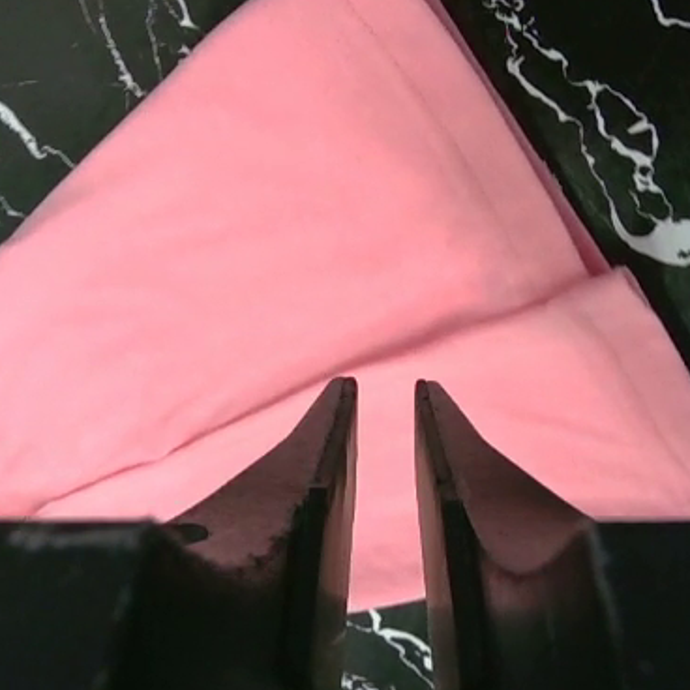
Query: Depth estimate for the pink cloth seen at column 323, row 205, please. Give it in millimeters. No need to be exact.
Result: 235 mm or so.
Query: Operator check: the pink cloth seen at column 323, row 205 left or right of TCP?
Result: That's left.
